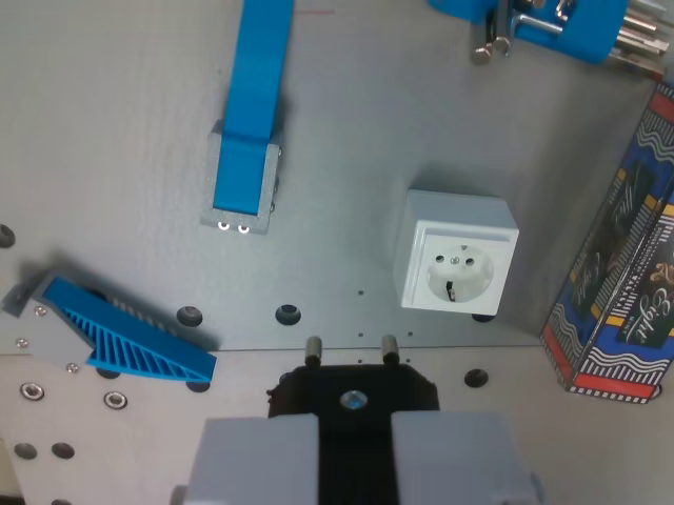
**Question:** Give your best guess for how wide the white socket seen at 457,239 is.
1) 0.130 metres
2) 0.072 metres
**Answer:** 2)

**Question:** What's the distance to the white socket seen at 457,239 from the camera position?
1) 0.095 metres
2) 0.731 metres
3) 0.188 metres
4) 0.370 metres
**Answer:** 4)

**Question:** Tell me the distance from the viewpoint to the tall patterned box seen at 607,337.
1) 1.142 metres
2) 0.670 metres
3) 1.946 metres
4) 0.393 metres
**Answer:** 4)

